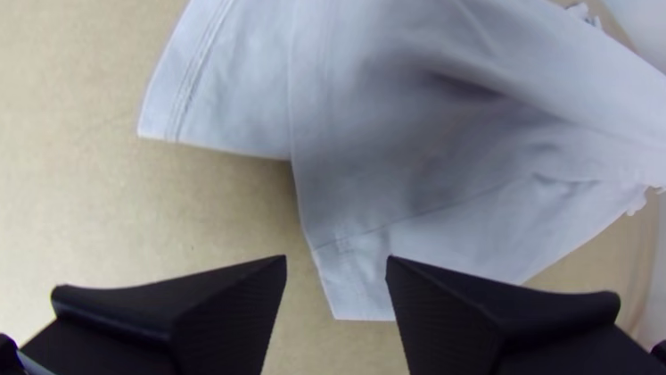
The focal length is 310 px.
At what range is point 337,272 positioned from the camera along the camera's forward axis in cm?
15.3

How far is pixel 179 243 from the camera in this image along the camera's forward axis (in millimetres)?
128

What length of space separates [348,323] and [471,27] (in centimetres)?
20.1

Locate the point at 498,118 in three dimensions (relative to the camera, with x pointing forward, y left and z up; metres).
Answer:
(0.180, -0.110, 0.046)

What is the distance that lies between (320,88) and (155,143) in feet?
0.276

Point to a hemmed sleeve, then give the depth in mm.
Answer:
(209, 58), 131 mm

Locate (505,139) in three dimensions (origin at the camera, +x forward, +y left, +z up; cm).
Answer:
(18.2, -11.6, 3.2)

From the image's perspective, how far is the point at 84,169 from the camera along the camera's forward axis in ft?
0.367

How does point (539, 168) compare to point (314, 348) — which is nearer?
point (314, 348)

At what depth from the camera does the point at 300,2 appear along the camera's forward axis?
14.5 centimetres

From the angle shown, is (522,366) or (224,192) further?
(224,192)

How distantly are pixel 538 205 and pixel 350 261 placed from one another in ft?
0.488

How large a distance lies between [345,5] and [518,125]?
14.0cm

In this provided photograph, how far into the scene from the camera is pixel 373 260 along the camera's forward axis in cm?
15.8

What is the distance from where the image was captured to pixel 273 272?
0.093 m

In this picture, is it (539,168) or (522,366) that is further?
(539,168)

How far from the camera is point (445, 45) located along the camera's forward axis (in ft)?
0.541

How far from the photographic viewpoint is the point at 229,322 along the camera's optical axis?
0.062 m
